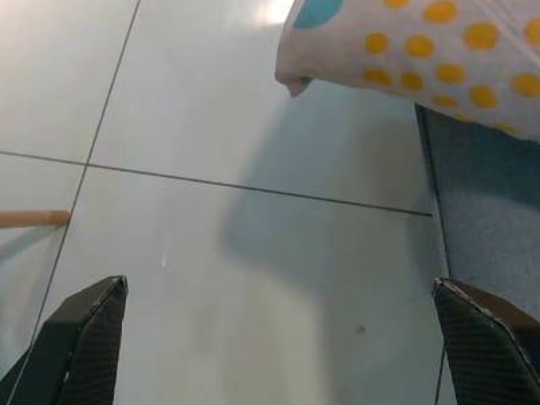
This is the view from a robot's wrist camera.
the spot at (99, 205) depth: 33.1 in
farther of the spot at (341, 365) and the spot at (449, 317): the spot at (341, 365)
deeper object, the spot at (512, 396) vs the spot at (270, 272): the spot at (270, 272)
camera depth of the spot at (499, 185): 14.8 in
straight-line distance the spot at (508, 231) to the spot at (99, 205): 25.1 in
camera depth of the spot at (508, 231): 14.4 in
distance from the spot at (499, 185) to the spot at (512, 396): 12.6 in
